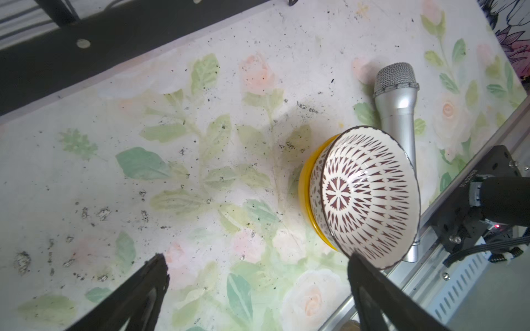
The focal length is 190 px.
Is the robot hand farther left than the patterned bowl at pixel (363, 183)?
Yes.
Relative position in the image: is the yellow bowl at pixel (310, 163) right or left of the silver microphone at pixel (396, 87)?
Left.
